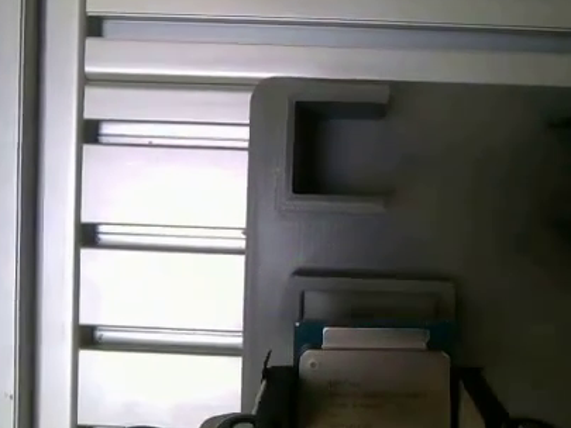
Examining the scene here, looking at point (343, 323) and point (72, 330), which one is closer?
point (343, 323)

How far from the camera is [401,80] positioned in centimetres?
20.2

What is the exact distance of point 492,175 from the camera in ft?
0.648

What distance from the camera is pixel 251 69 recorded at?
210 millimetres

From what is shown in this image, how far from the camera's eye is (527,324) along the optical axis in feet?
0.649

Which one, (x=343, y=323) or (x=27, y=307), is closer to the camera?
(x=343, y=323)

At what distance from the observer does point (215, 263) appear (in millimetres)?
215

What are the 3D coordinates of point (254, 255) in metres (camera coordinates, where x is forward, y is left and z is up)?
(0.206, 0.011, -0.015)

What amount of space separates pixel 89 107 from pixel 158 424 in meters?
0.125

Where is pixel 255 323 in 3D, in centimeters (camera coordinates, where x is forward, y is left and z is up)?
(20.7, 1.1, -4.0)

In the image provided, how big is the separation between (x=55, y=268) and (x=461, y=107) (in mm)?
165

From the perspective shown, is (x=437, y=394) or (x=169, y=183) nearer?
(x=437, y=394)

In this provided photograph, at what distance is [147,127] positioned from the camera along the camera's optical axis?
21.6cm

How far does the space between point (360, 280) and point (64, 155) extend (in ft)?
0.399

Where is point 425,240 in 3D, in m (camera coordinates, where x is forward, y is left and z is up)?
(0.200, -0.051, -0.010)

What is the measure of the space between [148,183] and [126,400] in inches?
3.34

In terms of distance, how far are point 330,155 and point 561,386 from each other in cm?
12.1

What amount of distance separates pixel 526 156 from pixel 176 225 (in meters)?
0.132

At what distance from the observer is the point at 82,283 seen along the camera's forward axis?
0.722ft

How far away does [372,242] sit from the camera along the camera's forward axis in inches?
7.94

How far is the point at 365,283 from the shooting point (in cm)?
19.2
